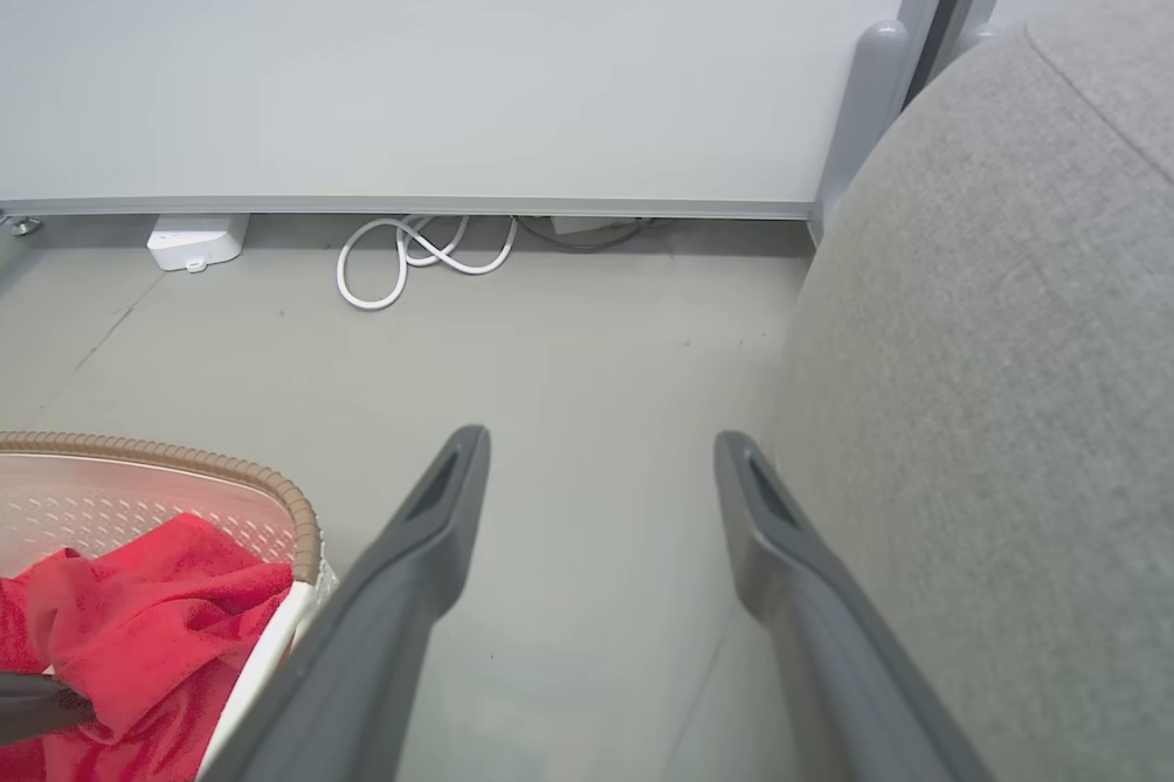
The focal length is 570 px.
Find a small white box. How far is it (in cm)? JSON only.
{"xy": [195, 241], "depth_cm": 65.0}
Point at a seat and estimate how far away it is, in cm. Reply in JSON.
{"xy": [1090, 350], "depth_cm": 12.3}
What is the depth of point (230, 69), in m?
0.505
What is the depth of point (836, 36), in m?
0.459
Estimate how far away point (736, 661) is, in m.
0.384
